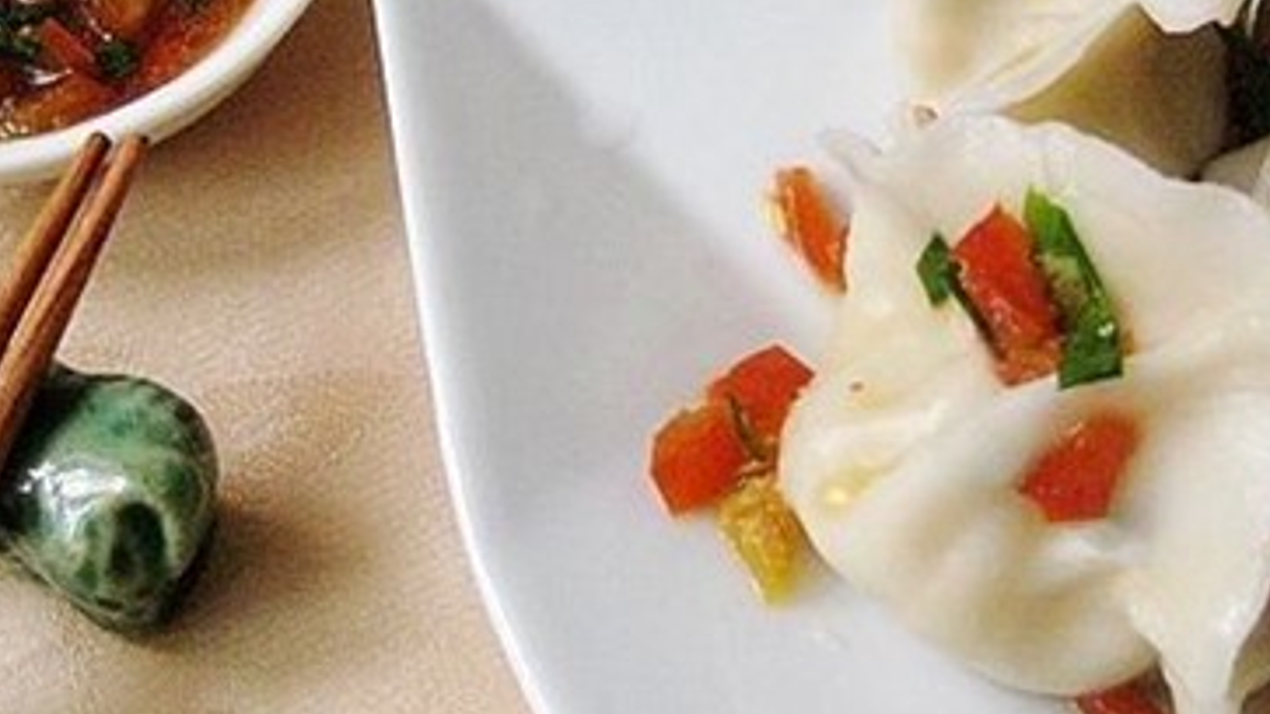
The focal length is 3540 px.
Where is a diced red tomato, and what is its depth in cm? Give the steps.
Pixel: (1009, 295)
Edge pixels: (988, 211), (1033, 376)
Apparent span = √((1033 - 988)² + (376 - 211)²) = 171 px
Physical span ≈ 1.7 cm
Distance from the camera = focal length × physical span / apparent span = 3540 × 1.7 / 171 = 35.2 cm
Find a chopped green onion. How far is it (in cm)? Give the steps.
Pixel: (1075, 295)
Edge pixels: (1040, 190), (1103, 379)
Apparent span = √((1103 - 1040)² + (379 - 190)²) = 199 px
Physical span ≈ 2.0 cm
Distance from the camera = focal length × physical span / apparent span = 3540 × 2.0 / 199 = 35.6 cm
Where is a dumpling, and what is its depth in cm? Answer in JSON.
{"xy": [977, 435], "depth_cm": 35.0}
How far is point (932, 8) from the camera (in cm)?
39.4
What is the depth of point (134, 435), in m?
0.36
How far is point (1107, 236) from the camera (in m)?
0.36
